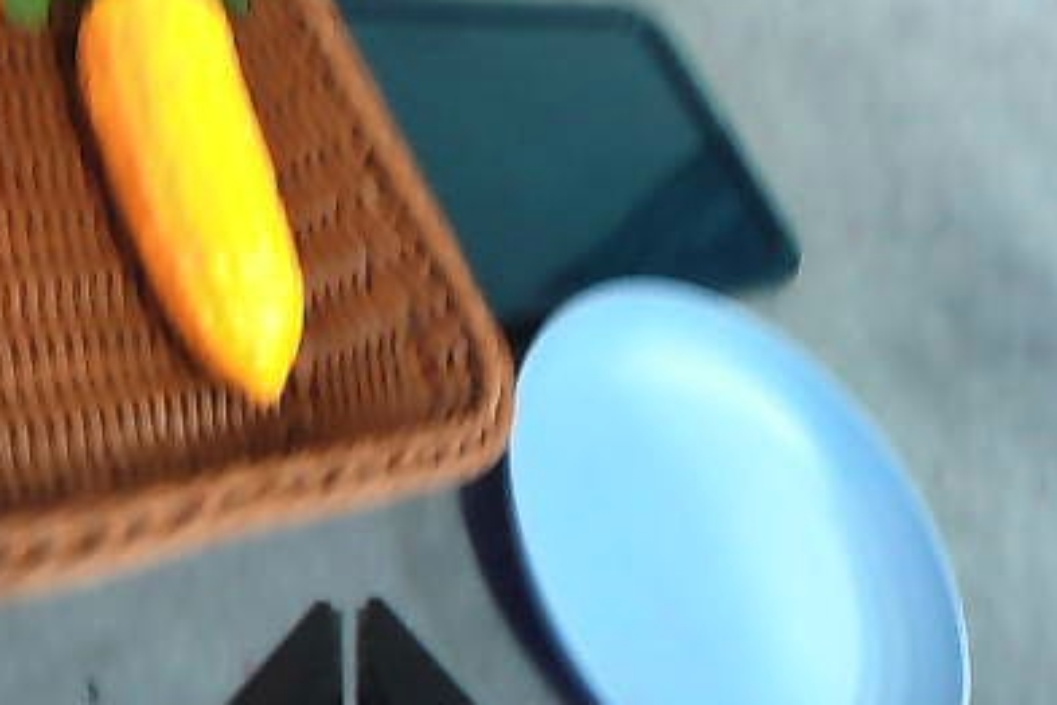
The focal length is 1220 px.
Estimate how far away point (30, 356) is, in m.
0.345
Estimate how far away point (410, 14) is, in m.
0.523
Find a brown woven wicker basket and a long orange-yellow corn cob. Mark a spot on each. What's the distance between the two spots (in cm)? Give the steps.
Brown woven wicker basket: pixel (141, 501), depth ≈ 27.7 cm
Long orange-yellow corn cob: pixel (192, 178), depth ≈ 35.0 cm
Difference across the image ≈ 8.3 cm
Depth difference = 35.0 − 27.7 = 7.3 cm
Distance = √(difference across the image² + depth difference²) = √(8.3² + 7.3²) = 11.1 cm
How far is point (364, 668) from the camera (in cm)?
10.6
